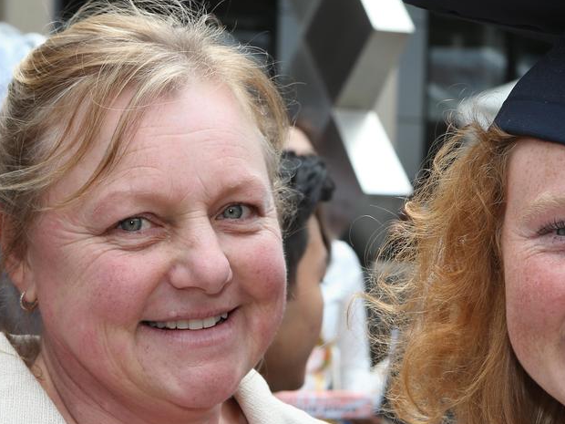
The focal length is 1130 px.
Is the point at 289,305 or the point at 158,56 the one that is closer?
the point at 158,56

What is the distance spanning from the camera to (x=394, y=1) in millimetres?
4427

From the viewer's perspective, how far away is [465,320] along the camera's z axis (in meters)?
2.08

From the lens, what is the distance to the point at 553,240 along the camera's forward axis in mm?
1721

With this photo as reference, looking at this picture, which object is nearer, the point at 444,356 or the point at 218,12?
the point at 444,356

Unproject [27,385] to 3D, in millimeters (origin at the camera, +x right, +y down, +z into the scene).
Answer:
(-419, 287, 1898)

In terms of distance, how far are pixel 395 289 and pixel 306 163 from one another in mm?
807

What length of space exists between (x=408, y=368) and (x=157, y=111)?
73 centimetres

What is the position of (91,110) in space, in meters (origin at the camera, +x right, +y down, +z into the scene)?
(-0.30, -0.16, 1.83)

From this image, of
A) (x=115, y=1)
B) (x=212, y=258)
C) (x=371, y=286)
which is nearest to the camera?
(x=212, y=258)

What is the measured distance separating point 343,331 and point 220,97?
7.15 ft

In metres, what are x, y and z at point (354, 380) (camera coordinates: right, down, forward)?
(0.25, 0.58, 3.86)

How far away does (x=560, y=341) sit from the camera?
172 centimetres

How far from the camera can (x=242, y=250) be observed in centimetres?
188

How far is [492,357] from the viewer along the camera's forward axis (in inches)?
80.2

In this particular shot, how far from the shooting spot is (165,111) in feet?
6.05

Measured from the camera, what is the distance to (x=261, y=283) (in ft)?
6.24

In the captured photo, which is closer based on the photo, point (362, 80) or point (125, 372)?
point (125, 372)

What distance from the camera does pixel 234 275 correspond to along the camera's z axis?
6.18 ft

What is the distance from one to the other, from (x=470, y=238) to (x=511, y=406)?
322mm

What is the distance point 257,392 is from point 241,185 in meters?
0.49

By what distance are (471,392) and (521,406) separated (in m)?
0.10

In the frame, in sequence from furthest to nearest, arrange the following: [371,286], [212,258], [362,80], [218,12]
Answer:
[218,12] → [362,80] → [371,286] → [212,258]
